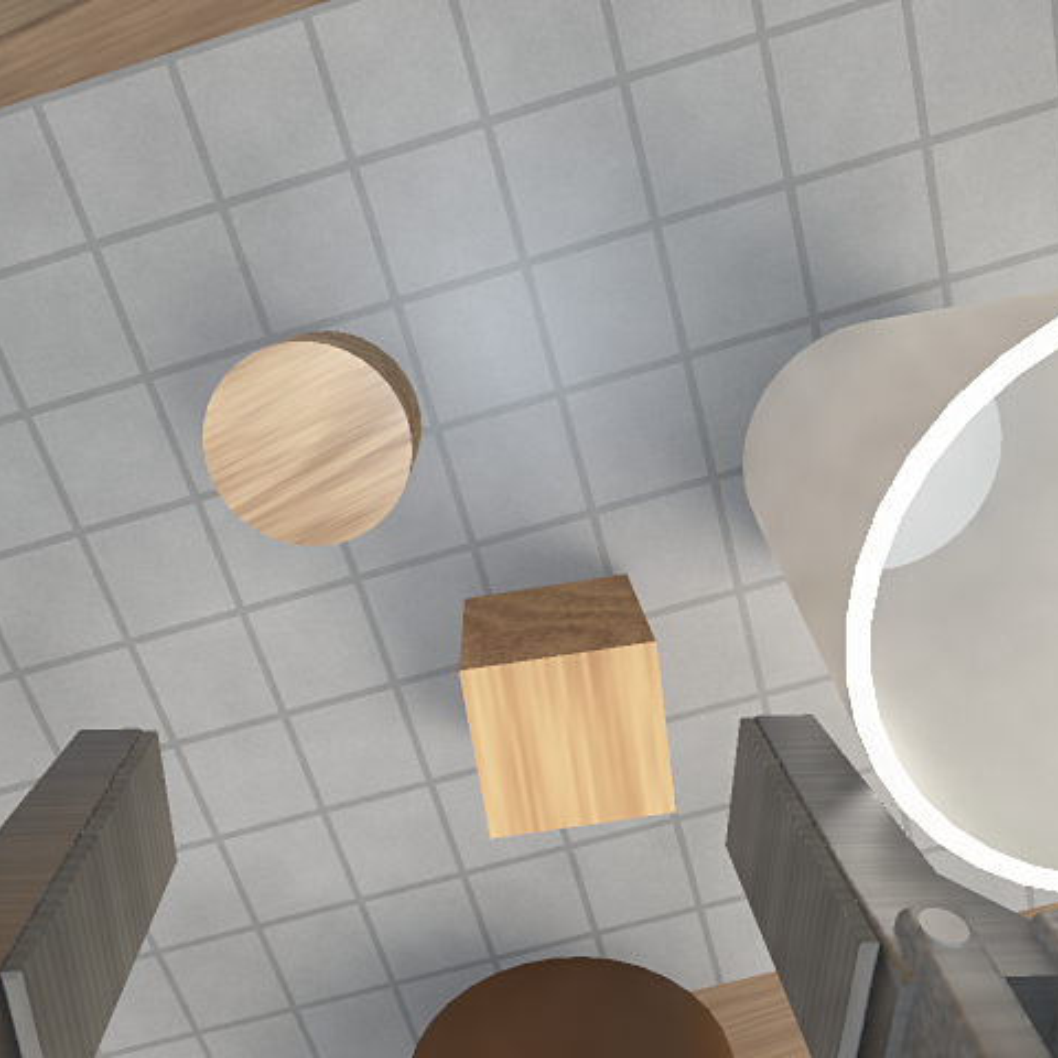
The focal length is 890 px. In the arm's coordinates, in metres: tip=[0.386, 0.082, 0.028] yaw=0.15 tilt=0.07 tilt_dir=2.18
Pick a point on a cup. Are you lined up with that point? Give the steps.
Cup: pixel (1015, 569)
Where the gripper would land: (467, 595)
Error right in the image ≈ 0.110 m
Error up in the image ≈ 0.015 m
Image right, in the arm's axes = (cos(yaw), sin(yaw)) = (cos(0.15), sin(0.15)) = (0.989, 0.149)
Image up, in the arm's axes = (-sin(yaw), cos(yaw)) = (-0.149, 0.989)
Move = error right × image right + error up × image up = 0.110 × (0.989, 0.149) + 0.015 × (-0.149, 0.989) = (0.107, 0.031) m
New position = tip + move = (0.386, 0.082) + (0.107, 0.031) = (0.493, 0.113) m
Length of the move = √(0.107² + 0.031²) = 0.111 m
Lined up (within 0.02 m)? 0.111 ≥ 0.02, so no
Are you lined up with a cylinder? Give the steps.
Cylinder: pixel (314, 437)
Where the gripper would land: (467, 595)
Error right in the image ≈ -0.028 m
Error up in the image ≈ 0.041 m
Image right, in the arm's axes = (cos(yaw), sin(yaw)) = (cos(0.15), sin(0.15)) = (0.989, 0.149)
Image up, in the arm's axes = (-sin(yaw), cos(yaw)) = (-0.149, 0.989)
Move = error right × image right + error up × image up = -0.028 × (0.989, 0.149) + 0.041 × (-0.149, 0.989) = (-0.034, 0.036) m
New position = tip + move = (0.386, 0.082) + (-0.034, 0.036) = (0.352, 0.118) m
Length of the move = √((-0.034)² + 0.036²) = 0.050 m
Lined up (within 0.02 m)? 0.050 ≥ 0.02, so no
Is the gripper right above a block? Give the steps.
Block: pixel (565, 706)
Where the gripper would land: (467, 595)
Error right in the image ≈ 0.020 m
Error up in the image ≈ -0.008 m
Image right, in the arm's axes = (cos(yaw), sin(yaw)) = (cos(0.15), sin(0.15)) = (0.989, 0.149)
Image up, in the arm's axes = (-sin(yaw), cos(yaw)) = (-0.149, 0.989)
Move = error right × image right + error up × image up = 0.020 × (0.989, 0.149) + (-0.008) × (-0.149, 0.989) = (0.021, -0.005) m
New position = tip + move = (0.386, 0.082) + (0.021, -0.005) = (0.407, 0.077) m
Length of the move = √(0.021² + (-0.005)²) = 0.022 m
Lined up (within 0.02 m)? 0.022 ≥ 0.02, so no
